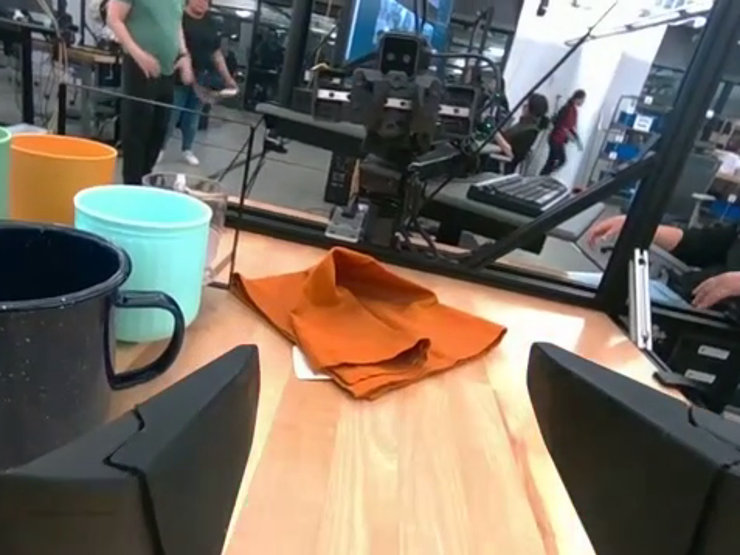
[request] How much farther into the scene does pixel (393, 203) lie than pixel (10, 464) (cm)? Return JSON.
[reply] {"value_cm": 53.5}
[request] Need depth of pixel (737, 177) from the camera. [cm] Return JSON.
[reply] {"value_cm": 448.4}
[request] I'd like the distance from the camera to pixel (6, 323). [cm] Return JSON.
[reply] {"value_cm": 18.7}
[request] Give me the depth of pixel (290, 399). [cm] Return JSON.
[reply] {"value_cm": 39.9}
[request] Distance of pixel (140, 287) from the lens (cm)? Return JSON.
[reply] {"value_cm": 30.7}
[request] In this image, is pixel (486, 197) over 40 centimeters away from the camera? Return JSON.
[reply] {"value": true}
